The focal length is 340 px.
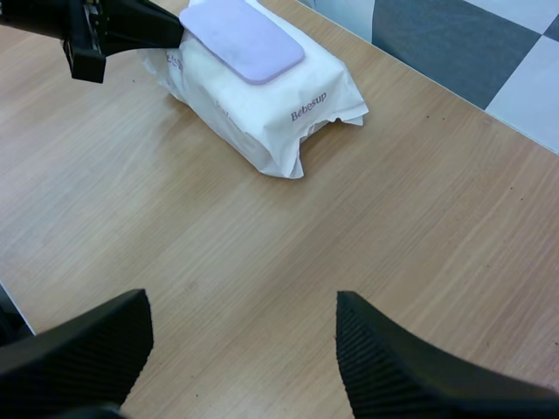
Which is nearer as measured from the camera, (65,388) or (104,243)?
(65,388)

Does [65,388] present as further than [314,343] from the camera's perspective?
No

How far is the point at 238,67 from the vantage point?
285 millimetres

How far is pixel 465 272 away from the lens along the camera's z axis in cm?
28.0

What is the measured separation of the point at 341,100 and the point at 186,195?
0.565 feet

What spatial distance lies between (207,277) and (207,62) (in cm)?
18.7

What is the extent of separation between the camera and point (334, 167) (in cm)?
32.8

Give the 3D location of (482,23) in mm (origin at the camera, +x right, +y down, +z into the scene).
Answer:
(180, -170, 300)

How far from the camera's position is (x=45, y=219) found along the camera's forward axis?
0.33 metres

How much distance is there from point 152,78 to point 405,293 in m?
0.35

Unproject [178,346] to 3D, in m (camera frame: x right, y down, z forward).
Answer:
(-0.083, 0.108, 0.272)

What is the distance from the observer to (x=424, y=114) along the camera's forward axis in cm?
34.4

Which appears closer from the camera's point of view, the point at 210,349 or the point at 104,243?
the point at 210,349

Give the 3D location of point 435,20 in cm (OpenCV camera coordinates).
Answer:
(14.9, -18.6, 32.4)

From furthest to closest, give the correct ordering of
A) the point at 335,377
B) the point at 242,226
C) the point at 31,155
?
1. the point at 31,155
2. the point at 242,226
3. the point at 335,377

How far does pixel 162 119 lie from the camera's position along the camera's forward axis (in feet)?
1.19

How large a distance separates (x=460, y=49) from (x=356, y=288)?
0.824ft

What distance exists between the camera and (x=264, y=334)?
27.2cm

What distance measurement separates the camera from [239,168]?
33.4 centimetres

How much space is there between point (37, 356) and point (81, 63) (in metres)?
0.21

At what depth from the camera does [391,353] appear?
0.245 feet

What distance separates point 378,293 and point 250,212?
0.436ft

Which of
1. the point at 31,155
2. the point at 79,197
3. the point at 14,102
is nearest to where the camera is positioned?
the point at 79,197
